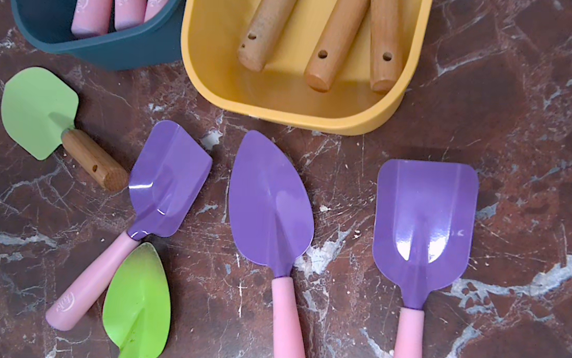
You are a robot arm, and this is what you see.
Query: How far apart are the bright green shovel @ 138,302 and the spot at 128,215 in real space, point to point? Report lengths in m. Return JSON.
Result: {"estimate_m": 0.077}
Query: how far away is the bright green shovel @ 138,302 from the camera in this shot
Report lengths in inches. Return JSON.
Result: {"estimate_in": 13.0}
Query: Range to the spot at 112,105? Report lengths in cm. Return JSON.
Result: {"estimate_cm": 37.4}
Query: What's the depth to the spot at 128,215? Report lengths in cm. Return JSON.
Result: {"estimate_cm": 35.3}
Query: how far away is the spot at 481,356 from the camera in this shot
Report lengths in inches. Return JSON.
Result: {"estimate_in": 9.0}
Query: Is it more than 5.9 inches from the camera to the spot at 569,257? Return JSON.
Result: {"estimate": true}
